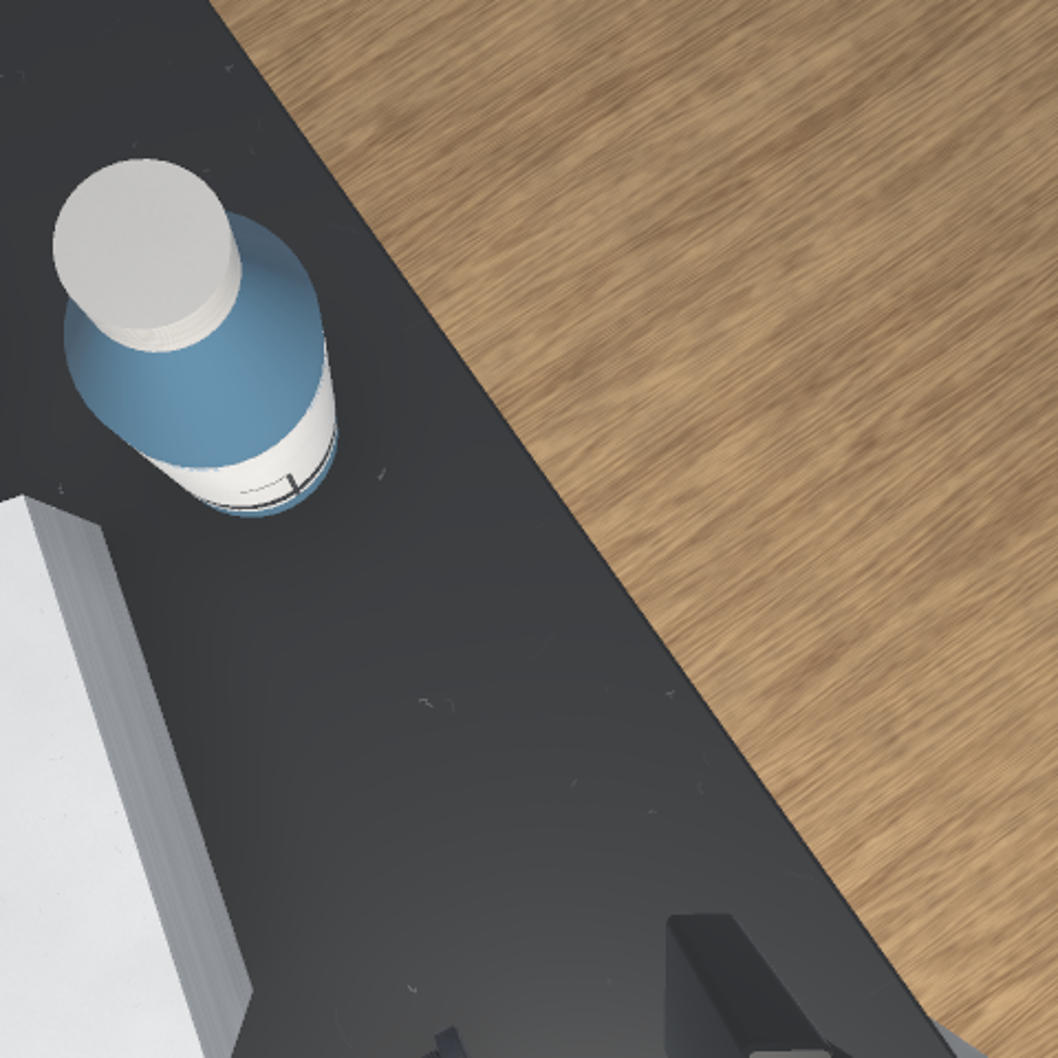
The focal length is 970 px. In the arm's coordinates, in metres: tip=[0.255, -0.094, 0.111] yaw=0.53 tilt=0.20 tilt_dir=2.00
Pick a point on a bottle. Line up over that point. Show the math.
Bottle: at (197, 338)
Going straight down, the gripper lands at: (350, 779)
Error right in the picture ≈ -0.023 m
Error up in the picture ≈ 0.098 m
Picture right, in the arm's axes = (cos(yaw), sin(yaw)) = (cos(0.53), sin(0.53)) = (0.863, 0.506)
Picture up, in the arm's axes = (-sin(yaw), cos(yaw)) = (-0.506, 0.863)
Move = error right × picture right + error up × picture up = -0.023 × (0.863, 0.506) + 0.098 × (-0.506, 0.863) = (-0.069, 0.073) m
New position = tip + move = (0.255, -0.094) + (-0.069, 0.073) = (0.186, -0.021) m
Length of the move = √((-0.069)² + 0.073²) = 0.100 m
Already lined up (within 0.02 m)? 0.100 ≥ 0.02, so no
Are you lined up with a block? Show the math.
Block: at (34, 785)
Going straight down, the gripper lands at: (350, 779)
Error right in the picture ≈ -0.075 m
Error up in the picture ≈ 0.009 m
Picture right, in the arm's axes = (cos(yaw), sin(yaw)) = (cos(0.53), sin(0.53)) = (0.863, 0.506)
Picture up, in the arm's axes = (-sin(yaw), cos(yaw)) = (-0.506, 0.863)
Move = error right × picture right + error up × picture up = -0.075 × (0.863, 0.506) + 0.009 × (-0.506, 0.863) = (-0.069, -0.030) m
New position = tip + move = (0.255, -0.094) + (-0.069, -0.030) = (0.186, -0.124) m
Length of the move = √((-0.069)² + (-0.030)²) = 0.075 m
Lined up (within 0.02 m)? 0.075 ≥ 0.02, so no
